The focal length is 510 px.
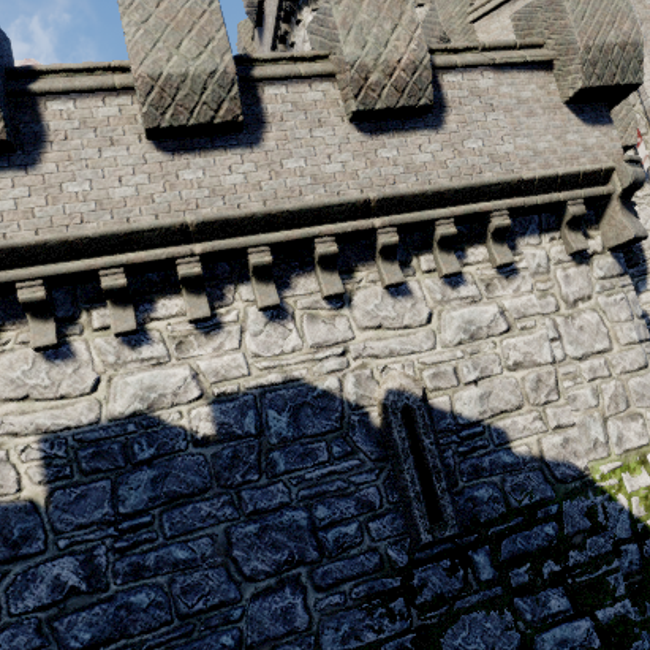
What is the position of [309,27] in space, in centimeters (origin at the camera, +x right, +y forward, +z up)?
(-27, 890, 499)

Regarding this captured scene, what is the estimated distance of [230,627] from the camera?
6356 millimetres

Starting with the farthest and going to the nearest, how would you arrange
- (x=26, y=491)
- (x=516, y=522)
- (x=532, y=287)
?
(x=532, y=287) > (x=516, y=522) > (x=26, y=491)

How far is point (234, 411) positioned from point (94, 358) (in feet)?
6.64

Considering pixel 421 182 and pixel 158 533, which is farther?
pixel 421 182

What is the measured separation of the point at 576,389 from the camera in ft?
27.4

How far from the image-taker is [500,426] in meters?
7.89

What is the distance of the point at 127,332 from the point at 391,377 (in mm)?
3829

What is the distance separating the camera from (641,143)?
1515cm

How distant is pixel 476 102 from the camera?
28.4ft

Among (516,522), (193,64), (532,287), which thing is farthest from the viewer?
(532,287)

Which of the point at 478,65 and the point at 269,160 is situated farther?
the point at 478,65

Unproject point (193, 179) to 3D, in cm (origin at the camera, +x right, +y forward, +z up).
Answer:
(-184, 721, 201)

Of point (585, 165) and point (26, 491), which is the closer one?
point (26, 491)

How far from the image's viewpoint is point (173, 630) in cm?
620

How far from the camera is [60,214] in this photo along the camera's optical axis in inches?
263

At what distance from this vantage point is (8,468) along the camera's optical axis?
6.25 m

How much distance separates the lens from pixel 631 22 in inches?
354

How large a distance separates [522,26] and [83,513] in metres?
11.0

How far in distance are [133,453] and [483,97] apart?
7825mm

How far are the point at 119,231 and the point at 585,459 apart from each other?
7832 mm

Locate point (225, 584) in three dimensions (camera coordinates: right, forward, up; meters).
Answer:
(-1.32, 6.47, -3.44)

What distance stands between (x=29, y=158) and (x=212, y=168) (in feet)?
7.74
